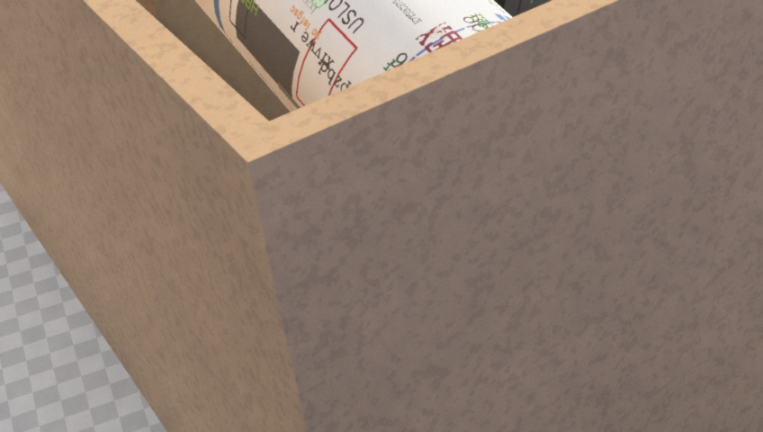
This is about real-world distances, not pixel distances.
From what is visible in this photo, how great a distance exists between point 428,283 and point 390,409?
28 millimetres

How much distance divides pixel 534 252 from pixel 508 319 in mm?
15

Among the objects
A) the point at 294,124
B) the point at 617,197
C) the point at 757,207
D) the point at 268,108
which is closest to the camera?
the point at 294,124

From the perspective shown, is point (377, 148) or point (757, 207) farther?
point (757, 207)

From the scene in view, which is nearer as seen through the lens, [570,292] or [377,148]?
[377,148]

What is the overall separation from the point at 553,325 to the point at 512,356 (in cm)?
1.1

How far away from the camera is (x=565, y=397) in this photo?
0.26 metres

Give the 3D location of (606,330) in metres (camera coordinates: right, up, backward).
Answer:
(0.048, -0.024, -0.252)

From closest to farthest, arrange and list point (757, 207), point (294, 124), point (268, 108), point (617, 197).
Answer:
point (294, 124) → point (617, 197) → point (757, 207) → point (268, 108)

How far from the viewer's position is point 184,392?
31.2 centimetres

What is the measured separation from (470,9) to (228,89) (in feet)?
0.26

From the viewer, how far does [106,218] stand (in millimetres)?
305

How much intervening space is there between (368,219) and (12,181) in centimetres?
28.6

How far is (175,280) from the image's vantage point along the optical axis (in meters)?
0.26

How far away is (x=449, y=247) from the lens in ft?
0.70

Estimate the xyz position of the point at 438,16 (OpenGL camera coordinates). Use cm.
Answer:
(1.2, 4.3, -25.6)

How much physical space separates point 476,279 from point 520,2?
24.6 centimetres

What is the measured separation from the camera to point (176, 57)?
0.21 metres

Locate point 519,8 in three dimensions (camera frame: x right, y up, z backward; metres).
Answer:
(0.052, 0.078, -0.448)

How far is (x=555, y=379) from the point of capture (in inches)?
9.88

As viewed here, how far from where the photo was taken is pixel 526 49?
7.85 inches

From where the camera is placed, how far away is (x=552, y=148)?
0.705 ft

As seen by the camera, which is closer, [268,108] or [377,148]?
[377,148]
